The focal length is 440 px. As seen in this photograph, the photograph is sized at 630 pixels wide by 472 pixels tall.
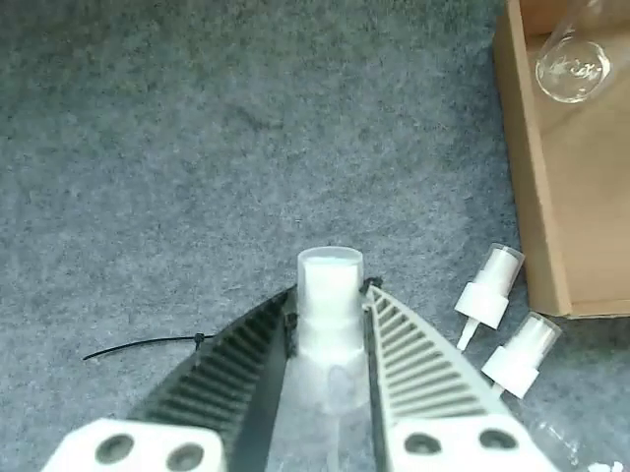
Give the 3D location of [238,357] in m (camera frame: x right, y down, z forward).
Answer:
(-0.018, 0.028, 0.103)

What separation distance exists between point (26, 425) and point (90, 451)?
0.27 m

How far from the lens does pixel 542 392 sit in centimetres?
23.4

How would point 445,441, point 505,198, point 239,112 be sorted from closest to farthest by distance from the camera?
point 445,441
point 505,198
point 239,112

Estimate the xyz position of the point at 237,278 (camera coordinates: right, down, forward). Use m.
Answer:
(-0.046, 0.025, 0.264)

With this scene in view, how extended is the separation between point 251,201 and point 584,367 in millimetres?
202

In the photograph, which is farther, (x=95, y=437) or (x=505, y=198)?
(x=505, y=198)

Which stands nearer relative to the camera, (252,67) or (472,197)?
(472,197)

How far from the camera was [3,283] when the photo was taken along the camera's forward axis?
11.41 inches

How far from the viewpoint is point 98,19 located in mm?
289

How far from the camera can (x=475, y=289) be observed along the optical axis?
8.89 inches

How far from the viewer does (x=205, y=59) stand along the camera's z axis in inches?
10.84

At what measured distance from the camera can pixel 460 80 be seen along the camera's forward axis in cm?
25.0

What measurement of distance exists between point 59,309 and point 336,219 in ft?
0.60

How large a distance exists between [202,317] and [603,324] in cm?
22.0

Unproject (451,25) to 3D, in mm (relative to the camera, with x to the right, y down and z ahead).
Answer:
(77, -119, 252)

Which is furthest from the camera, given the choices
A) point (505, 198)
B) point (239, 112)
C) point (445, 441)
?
point (239, 112)

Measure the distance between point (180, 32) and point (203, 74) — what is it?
0.103ft

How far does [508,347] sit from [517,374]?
13 mm

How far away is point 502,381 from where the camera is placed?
0.722 ft

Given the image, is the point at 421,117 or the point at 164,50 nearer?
the point at 421,117

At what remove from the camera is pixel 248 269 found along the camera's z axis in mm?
263

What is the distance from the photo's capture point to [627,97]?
23.4 centimetres
